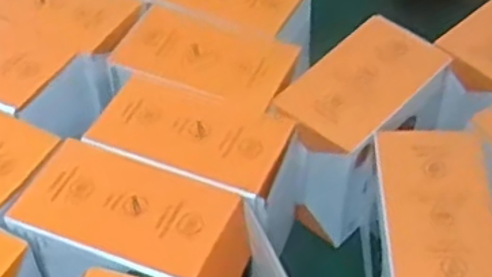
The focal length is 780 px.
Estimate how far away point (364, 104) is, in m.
0.479
